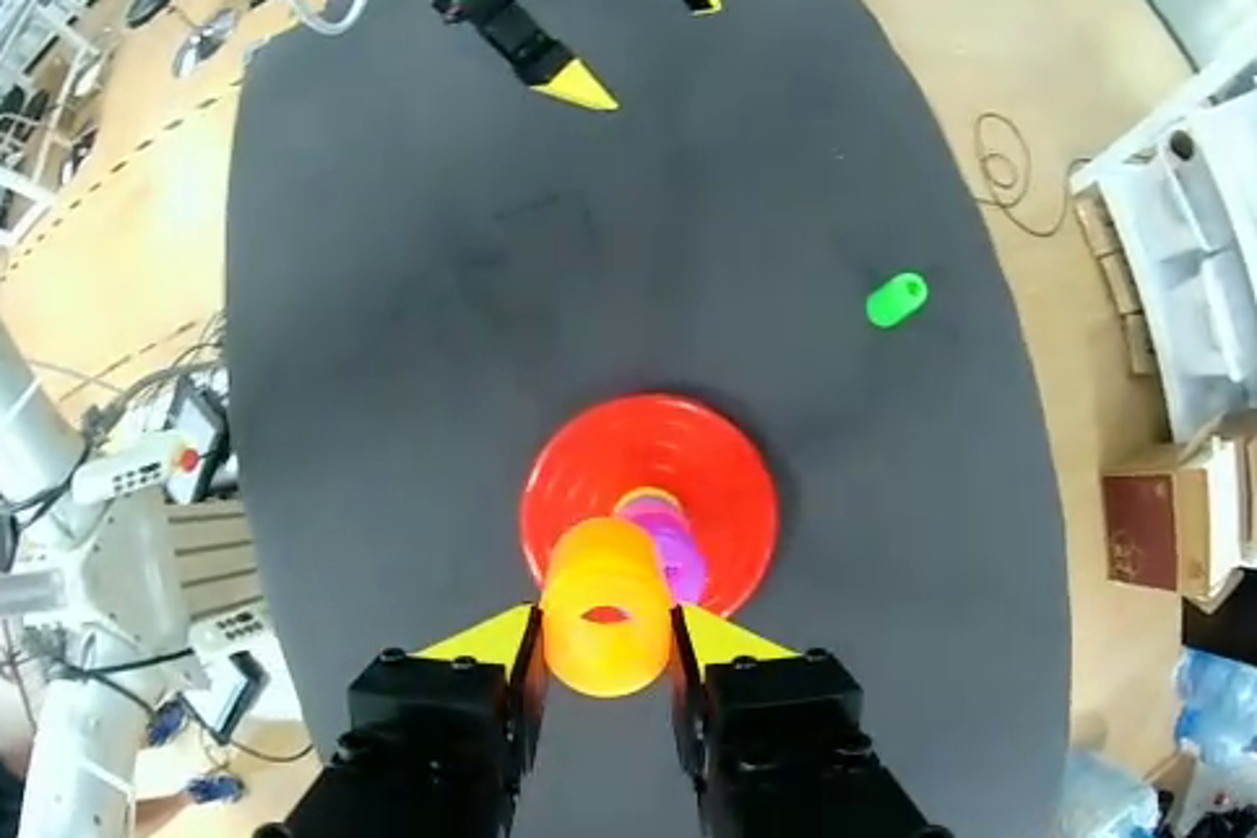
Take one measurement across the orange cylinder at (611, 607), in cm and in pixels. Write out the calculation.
Physical size ≈ 2.7 cm
Opposite edges: (542, 607), (670, 607)
Size in pixels = 670 - 542 = 128 px
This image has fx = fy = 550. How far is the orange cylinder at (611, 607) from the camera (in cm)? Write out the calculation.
Depth = focal length * physical size / size in pixels = 550 * 2.7 / 128 = 11.6 cm
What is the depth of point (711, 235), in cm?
39.0
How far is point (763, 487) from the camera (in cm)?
35.4
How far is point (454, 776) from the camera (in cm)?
6.3
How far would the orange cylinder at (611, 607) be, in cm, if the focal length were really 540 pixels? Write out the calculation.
Depth = focal length * physical size / size in pixels = 540 * 2.7 / 128 = 11.4 cm
